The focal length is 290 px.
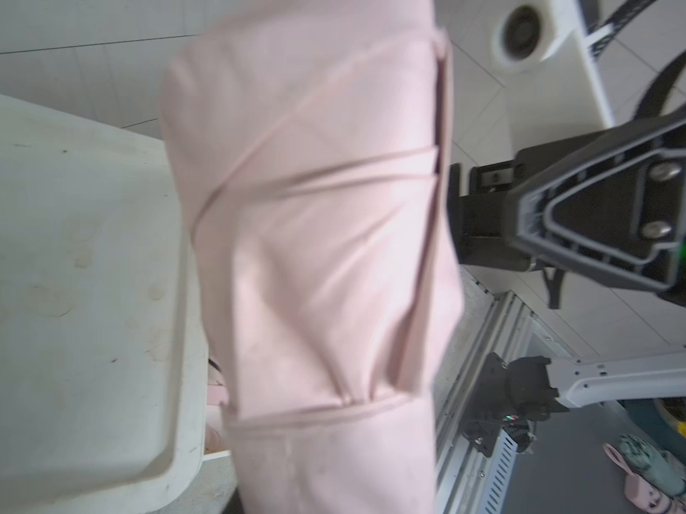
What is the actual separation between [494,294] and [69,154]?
857 millimetres

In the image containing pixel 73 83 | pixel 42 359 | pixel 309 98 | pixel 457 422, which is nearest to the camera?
pixel 309 98

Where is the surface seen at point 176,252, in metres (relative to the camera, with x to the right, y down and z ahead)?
(-0.139, -0.003, 0.232)

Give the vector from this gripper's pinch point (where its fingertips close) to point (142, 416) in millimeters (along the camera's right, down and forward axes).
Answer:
(-124, 42, 81)

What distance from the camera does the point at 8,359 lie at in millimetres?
160

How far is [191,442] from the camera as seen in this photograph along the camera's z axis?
17.1 centimetres

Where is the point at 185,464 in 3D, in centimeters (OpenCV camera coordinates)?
(-9.5, 11.8, 16.5)

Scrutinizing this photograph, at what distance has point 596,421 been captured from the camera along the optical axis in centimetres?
67.8

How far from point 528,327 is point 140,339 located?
81.7cm

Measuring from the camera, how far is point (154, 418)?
176 millimetres

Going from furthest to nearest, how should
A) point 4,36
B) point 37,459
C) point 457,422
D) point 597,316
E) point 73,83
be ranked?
point 597,316 → point 457,422 → point 73,83 → point 4,36 → point 37,459

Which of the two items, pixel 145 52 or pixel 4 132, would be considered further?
pixel 145 52

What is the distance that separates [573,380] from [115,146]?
63.9 centimetres

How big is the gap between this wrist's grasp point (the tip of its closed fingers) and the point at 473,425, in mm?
551

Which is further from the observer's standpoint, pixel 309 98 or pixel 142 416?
pixel 142 416

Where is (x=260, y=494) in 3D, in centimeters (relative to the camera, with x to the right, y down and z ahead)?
(-1.8, 4.8, 5.9)

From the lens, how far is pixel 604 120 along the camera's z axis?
14.9 cm

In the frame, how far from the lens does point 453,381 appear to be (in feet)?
1.900

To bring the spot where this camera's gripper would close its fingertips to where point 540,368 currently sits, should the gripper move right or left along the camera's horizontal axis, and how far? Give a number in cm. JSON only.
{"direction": "right", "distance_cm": 33.5}

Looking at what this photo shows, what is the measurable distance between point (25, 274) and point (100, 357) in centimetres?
7.6

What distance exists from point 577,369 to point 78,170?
65.8cm

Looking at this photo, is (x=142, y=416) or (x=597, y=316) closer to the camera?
(x=142, y=416)

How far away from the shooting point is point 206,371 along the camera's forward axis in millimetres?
194

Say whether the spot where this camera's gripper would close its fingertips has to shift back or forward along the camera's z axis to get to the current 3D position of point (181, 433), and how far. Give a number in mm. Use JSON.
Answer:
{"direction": "forward", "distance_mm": 78}

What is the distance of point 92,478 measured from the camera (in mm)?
152

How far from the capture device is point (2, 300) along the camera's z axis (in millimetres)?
172

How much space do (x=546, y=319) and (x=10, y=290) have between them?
37.26 inches
